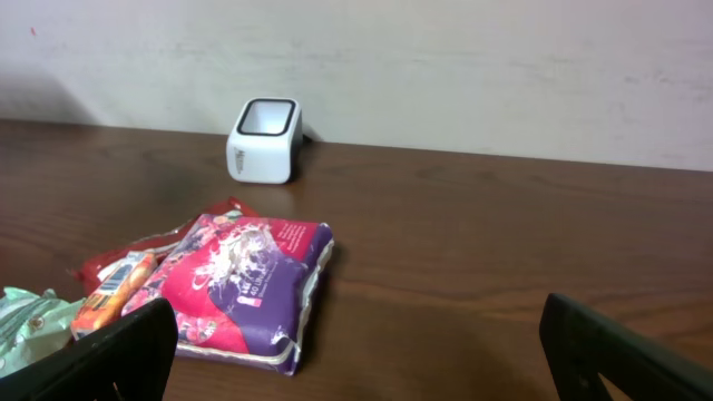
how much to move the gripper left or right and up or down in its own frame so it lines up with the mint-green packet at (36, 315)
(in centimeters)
left: 22.5 centimeters, down: 10.9 centimeters
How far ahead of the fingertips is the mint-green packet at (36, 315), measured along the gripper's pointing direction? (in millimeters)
123 millimeters
